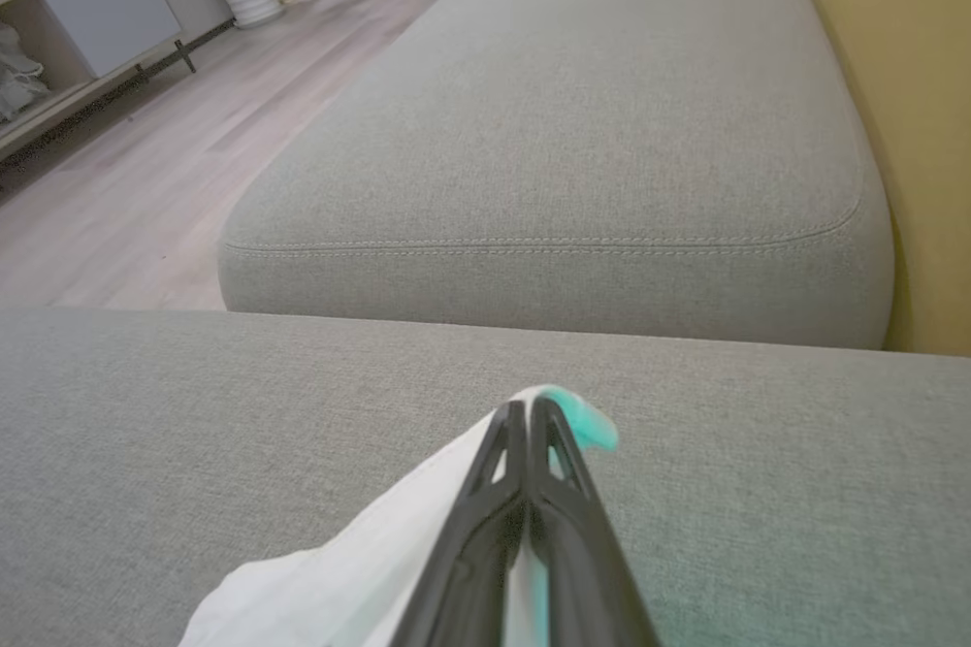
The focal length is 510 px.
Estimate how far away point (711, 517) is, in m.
0.16
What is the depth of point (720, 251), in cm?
32.2
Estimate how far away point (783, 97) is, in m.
0.39
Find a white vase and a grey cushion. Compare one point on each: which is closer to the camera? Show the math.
White vase: at (261, 12), depth ≈ 271.7 cm
Grey cushion: at (583, 167), depth ≈ 36.2 cm
Depths: 36.2 < 271.7
Closer to the camera: grey cushion
